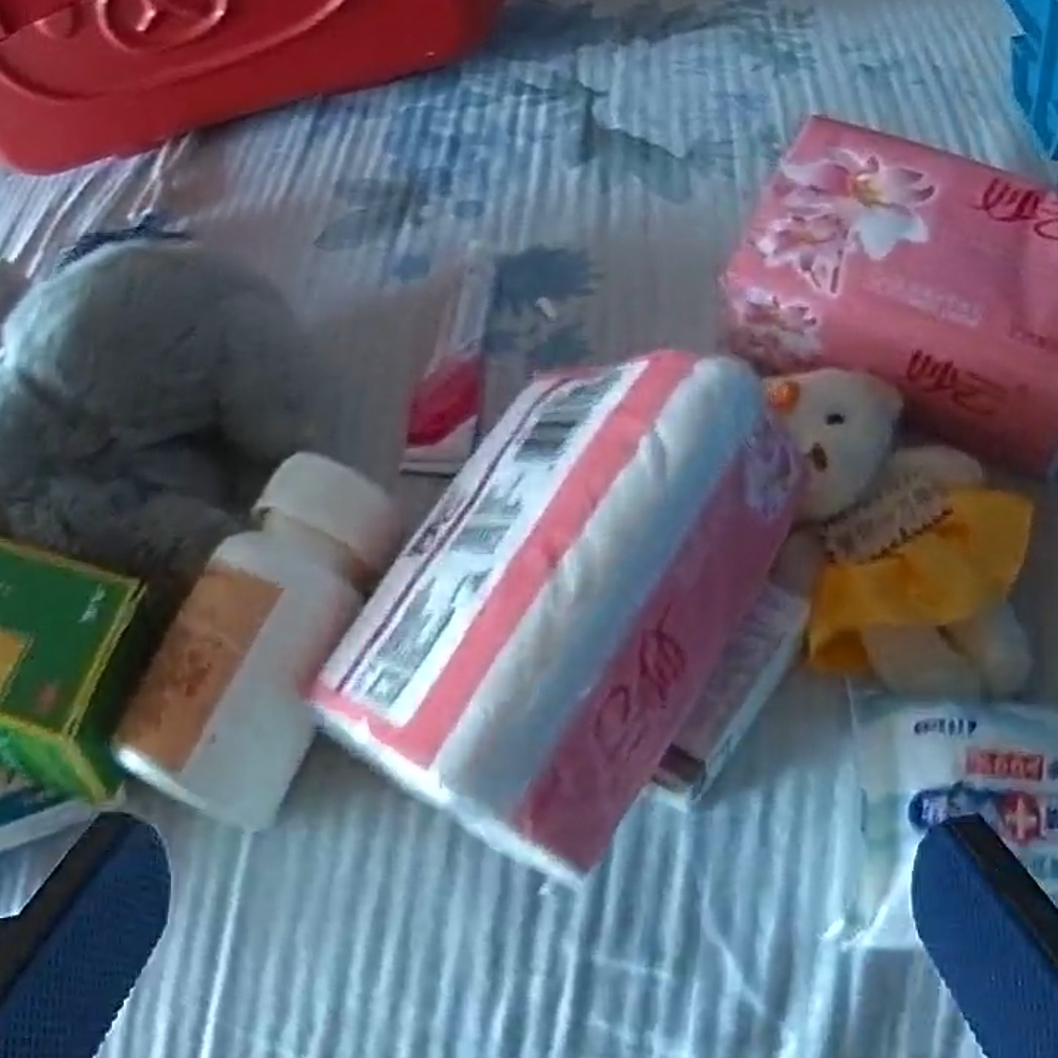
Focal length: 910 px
> As the camera sees it, on which side, left or right, is the grey plush free to be touched without a sideways swipe also catching the pink-and-white tissue pack?
left
> Would the test x > width / 2 evaluate to true for the wipes packet near (x=1018, y=805)?
yes
> If this image were displayed mirrored, would the wipes packet near (x=1018, y=805) show up on the right or left half?
left
> Starting at the white bottle near (x=252, y=641) in the picture, which horizontal direction leads away from the pink-and-white tissue pack, right or left?
left
